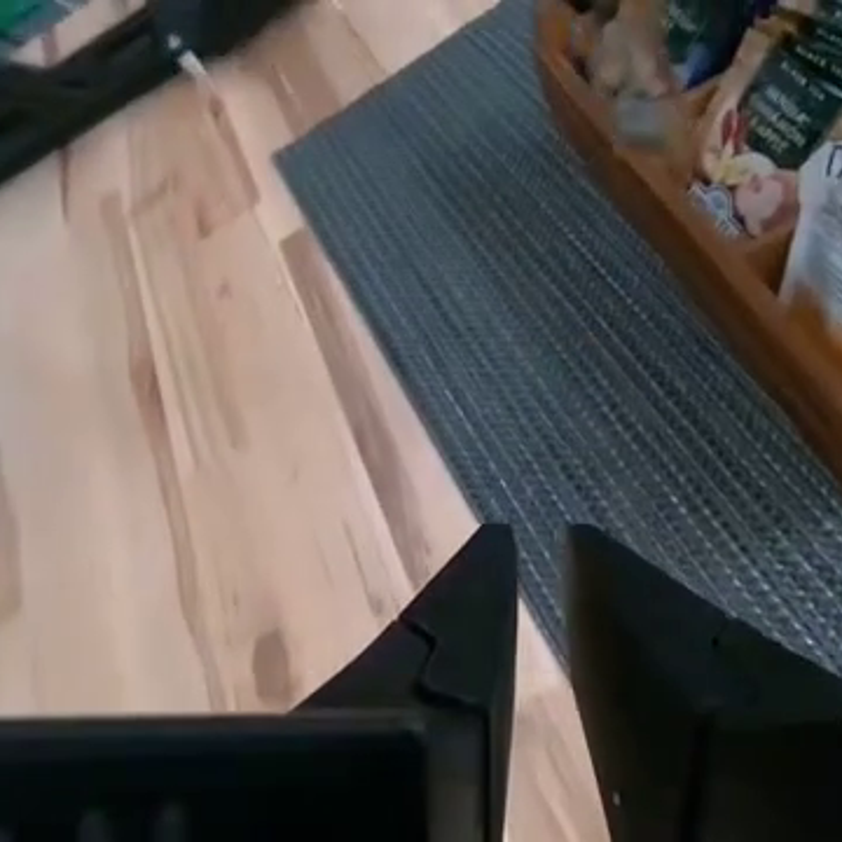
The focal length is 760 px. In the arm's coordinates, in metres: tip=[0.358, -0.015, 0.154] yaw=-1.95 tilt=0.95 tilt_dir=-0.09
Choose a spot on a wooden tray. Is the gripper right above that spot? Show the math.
Wooden tray: at (770, 323)
Going straight down, the gripper lands at: (702, 725)
Gap right in the picture ≈ 0.045 m
Gap up in the picture ≈ 0.111 m
Picture right, in the arm's axes = (cos(yaw), sin(yaw)) = (cos(-1.95), sin(-1.95)) = (-0.370, -0.929)
Picture up, in the arm's axes = (-sin(yaw), cos(yaw)) = (0.929, -0.370)
Move = gap right * picture right + gap up * picture up = 0.045 * (-0.370, -0.929) + 0.111 * (0.929, -0.370) = (0.086, -0.083) m
Goal = tip + move = (0.358, -0.015) + (0.086, -0.083) = (0.444, -0.098) m
Distance to move = sqrt(0.086^2 + (-0.083)^2) = 0.120 m
Lined up (within 0.02 m)? 0.120 >= 0.02, so no
